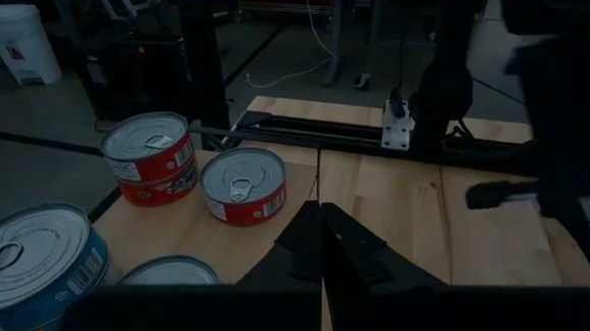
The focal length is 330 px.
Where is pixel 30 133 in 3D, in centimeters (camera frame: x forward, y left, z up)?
(229.4, 185.4, 22.5)

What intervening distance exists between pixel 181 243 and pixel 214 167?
0.080m

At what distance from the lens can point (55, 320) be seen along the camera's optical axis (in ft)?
0.709

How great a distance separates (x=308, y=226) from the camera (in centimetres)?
8.5

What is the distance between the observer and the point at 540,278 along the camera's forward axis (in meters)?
0.422

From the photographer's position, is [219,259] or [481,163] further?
[481,163]

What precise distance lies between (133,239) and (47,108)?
2.934 meters

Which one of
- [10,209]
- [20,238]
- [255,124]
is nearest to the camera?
[20,238]

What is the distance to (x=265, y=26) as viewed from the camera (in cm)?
410.4

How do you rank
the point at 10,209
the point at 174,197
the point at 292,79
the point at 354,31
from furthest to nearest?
1. the point at 354,31
2. the point at 292,79
3. the point at 10,209
4. the point at 174,197

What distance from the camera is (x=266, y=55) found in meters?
3.311

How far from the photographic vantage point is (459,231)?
485 millimetres

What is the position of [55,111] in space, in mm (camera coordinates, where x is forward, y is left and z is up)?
(2521, 1840, 413)

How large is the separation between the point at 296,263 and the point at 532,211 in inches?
22.73

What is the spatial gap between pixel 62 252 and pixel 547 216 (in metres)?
0.383

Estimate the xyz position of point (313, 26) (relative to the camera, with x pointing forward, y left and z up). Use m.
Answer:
(3.807, -0.212, 1.616)

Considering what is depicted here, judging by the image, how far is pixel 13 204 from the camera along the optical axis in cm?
173.1

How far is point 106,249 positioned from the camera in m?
0.256

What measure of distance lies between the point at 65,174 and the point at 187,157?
2.007 meters

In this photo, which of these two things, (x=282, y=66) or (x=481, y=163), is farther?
(x=282, y=66)

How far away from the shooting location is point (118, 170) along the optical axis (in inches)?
12.37

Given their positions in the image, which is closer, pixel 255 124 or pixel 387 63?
pixel 255 124

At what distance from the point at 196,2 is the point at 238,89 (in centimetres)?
146.2
